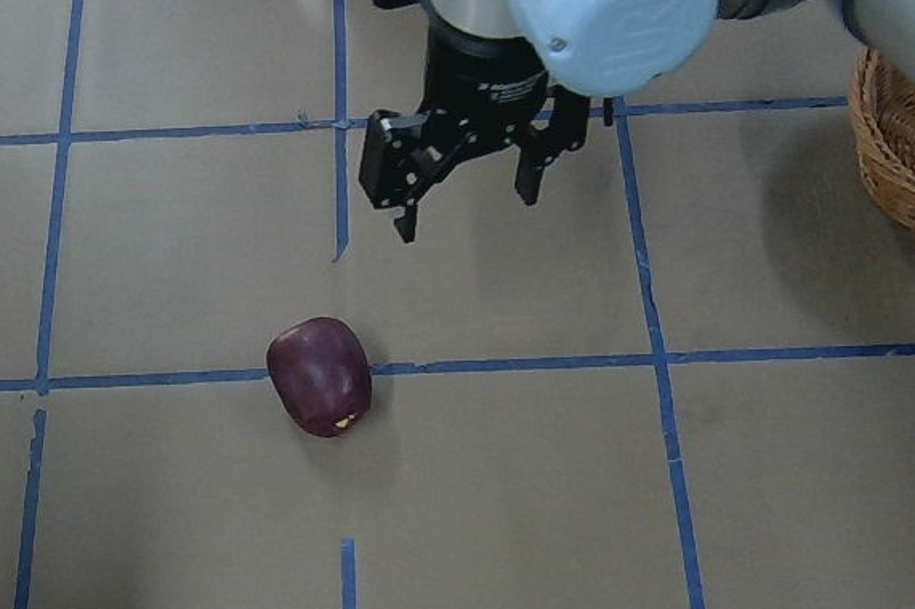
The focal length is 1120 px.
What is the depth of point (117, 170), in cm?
98.1
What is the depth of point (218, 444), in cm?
86.3
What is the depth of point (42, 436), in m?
0.872
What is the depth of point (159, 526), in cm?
83.8
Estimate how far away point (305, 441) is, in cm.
86.2
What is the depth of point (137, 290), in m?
0.925
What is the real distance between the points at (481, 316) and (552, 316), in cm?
5.6
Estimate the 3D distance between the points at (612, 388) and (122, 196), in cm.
44.1
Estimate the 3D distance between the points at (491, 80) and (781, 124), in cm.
43.9
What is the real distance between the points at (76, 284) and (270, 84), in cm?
25.4
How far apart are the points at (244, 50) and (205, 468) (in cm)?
40.8
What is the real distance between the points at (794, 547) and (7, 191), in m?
0.699
